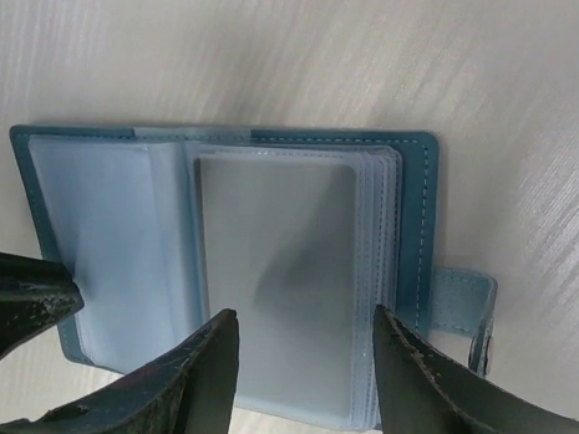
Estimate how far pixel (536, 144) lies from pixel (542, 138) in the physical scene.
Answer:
0.2 centimetres
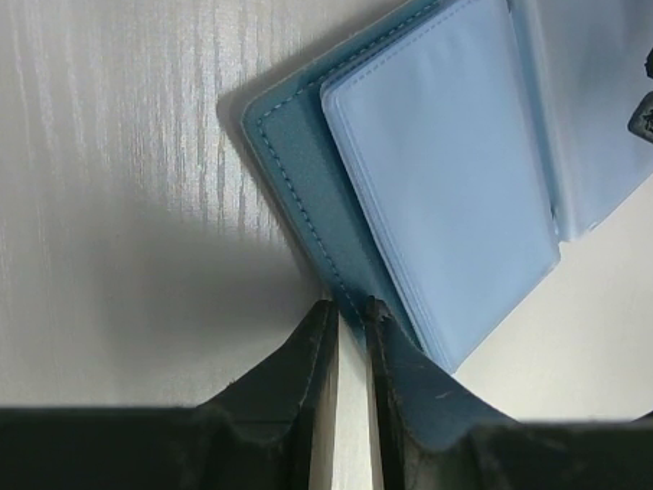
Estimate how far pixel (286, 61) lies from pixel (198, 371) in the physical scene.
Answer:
7.5 centimetres
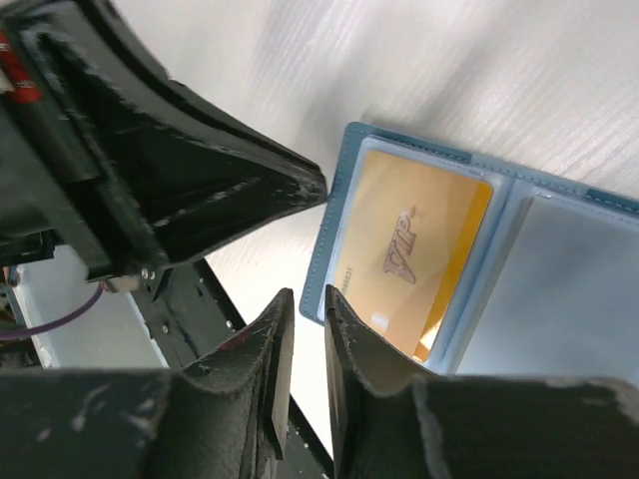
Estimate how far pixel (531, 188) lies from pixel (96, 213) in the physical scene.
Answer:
16.2 centimetres
